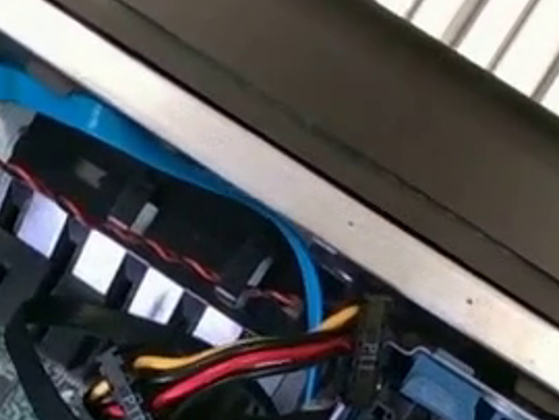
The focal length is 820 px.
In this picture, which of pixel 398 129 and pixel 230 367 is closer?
pixel 230 367

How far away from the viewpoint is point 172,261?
0.224m

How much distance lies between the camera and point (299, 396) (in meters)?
0.231

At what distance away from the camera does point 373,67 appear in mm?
165

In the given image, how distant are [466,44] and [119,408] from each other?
24.0 cm

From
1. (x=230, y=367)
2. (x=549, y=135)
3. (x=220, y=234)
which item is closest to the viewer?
(x=230, y=367)

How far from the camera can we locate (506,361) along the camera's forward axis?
160 millimetres

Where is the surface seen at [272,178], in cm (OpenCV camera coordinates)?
(-0.1, -0.6, 16.7)

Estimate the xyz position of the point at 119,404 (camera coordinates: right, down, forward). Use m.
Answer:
(-0.029, 0.036, 0.151)

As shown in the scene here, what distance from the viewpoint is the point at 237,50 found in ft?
0.550

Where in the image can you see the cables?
(218,367)

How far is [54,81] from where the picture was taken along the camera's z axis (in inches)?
7.12

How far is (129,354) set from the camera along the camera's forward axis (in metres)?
0.146

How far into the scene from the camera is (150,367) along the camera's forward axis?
0.480 feet

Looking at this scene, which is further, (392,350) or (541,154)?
(392,350)

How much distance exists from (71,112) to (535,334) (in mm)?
109

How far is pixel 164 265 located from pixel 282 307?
0.120ft

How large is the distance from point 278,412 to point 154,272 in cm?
5.4
